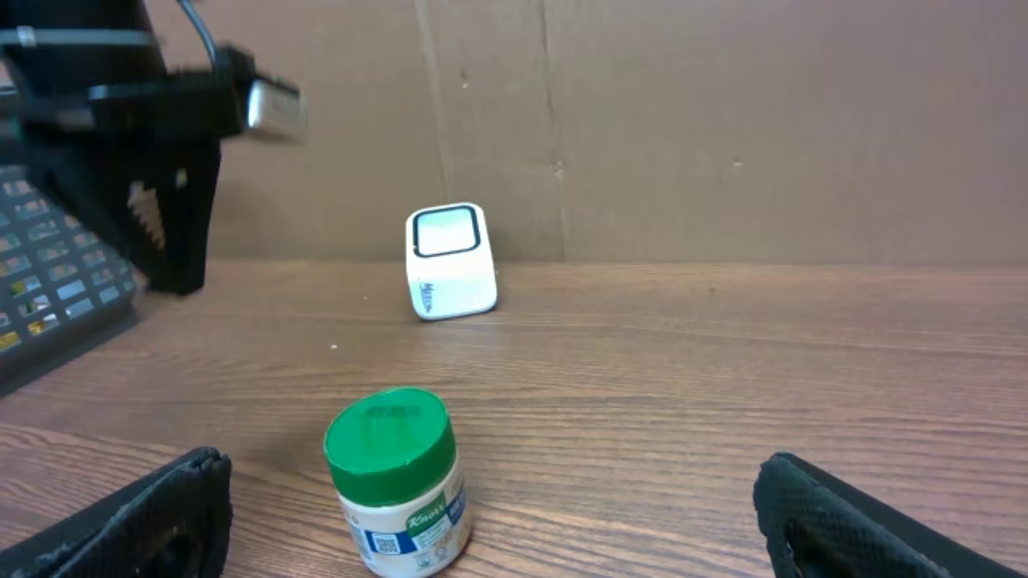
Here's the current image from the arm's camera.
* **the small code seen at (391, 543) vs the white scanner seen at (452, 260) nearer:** small code
